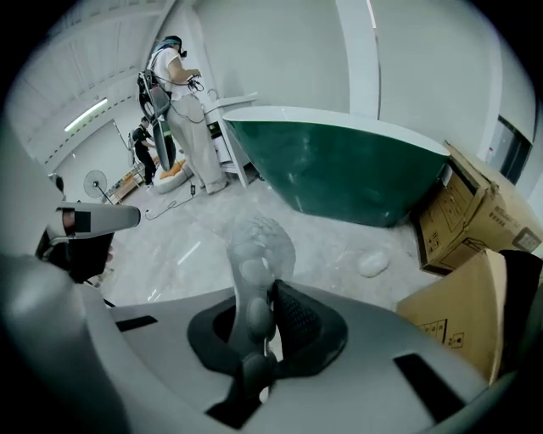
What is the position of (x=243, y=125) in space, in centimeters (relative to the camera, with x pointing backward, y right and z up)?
(-49.4, -13.1, 42.1)

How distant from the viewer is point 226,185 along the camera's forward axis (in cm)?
138.7

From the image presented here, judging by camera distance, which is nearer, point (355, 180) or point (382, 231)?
point (355, 180)

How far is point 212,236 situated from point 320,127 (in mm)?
897

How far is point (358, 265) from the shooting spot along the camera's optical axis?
1.783 ft

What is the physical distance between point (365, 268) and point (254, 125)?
2.633ft

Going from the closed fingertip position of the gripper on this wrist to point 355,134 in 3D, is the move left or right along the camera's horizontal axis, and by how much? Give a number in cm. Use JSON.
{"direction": "right", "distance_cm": 28.6}

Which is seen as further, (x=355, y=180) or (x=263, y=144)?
(x=263, y=144)

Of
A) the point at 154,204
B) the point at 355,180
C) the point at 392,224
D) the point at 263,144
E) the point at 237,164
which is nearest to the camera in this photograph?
the point at 355,180

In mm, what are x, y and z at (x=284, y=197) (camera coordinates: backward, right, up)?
(-839, 81, 139)

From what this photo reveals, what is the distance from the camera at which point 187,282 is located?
0.649 metres

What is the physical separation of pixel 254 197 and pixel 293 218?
1.453ft

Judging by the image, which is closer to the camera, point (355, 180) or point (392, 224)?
point (355, 180)

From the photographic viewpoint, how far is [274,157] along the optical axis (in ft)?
1.885

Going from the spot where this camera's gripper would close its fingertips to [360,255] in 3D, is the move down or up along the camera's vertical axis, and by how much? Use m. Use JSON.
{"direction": "down", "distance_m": 0.136}

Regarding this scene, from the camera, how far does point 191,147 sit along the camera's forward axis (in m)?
0.920

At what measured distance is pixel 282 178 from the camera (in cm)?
67.1

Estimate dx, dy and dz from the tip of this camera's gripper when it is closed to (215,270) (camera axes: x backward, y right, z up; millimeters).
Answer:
(-574, -320, -248)

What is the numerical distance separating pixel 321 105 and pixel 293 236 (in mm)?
1122

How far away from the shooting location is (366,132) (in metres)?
0.323

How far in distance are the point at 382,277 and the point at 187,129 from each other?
1585mm

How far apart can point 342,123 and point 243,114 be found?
2.214 ft

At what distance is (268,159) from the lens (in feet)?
1.984

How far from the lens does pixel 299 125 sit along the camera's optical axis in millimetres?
403

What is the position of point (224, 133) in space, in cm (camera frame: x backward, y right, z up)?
(-90.1, -39.1, 69.8)

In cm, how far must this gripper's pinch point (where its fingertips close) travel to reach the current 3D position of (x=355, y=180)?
57.0

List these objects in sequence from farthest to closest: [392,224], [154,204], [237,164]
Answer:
1. [154,204]
2. [237,164]
3. [392,224]
